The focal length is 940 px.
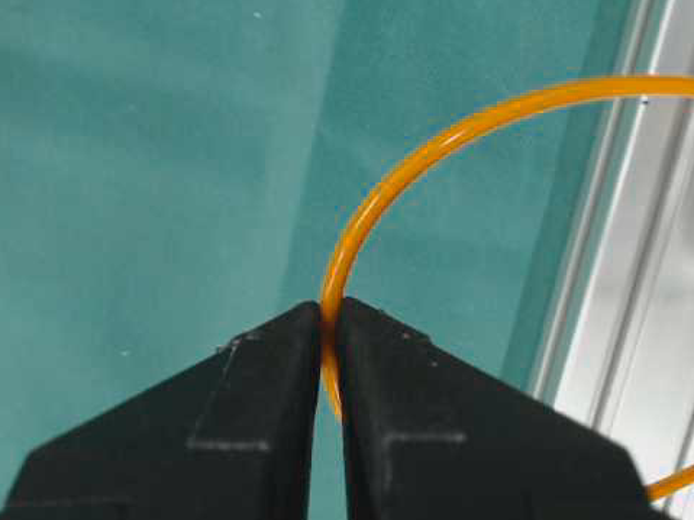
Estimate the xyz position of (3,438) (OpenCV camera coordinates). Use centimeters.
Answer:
(-11.4, 5.9, 30.8)

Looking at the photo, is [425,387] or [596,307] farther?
[596,307]

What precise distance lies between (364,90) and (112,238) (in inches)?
3.56

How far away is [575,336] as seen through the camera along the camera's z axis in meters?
0.279

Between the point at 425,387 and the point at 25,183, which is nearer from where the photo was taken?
the point at 425,387

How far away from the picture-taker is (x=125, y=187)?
289mm

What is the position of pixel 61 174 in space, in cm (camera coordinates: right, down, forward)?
(-8.7, -2.6, 28.7)

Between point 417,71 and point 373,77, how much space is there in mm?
14

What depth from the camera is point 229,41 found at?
0.280 m

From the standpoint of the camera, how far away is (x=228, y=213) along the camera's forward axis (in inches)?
11.54

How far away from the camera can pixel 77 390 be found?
305 mm

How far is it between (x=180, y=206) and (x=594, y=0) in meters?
0.139

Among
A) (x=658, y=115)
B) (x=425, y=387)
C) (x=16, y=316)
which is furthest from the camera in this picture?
(x=16, y=316)

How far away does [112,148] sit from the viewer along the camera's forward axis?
286mm

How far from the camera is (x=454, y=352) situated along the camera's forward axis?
309mm

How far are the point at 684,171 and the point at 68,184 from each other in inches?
7.16

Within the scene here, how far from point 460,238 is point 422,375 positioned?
194 millimetres

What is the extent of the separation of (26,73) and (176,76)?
4.4cm

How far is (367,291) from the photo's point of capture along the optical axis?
0.990 feet

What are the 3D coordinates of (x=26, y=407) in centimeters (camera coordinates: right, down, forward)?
(-10.5, 4.9, 30.6)

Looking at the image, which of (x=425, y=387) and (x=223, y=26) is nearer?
(x=425, y=387)

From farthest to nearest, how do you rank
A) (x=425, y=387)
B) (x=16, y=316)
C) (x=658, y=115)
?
(x=16, y=316)
(x=658, y=115)
(x=425, y=387)

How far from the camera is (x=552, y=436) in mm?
88
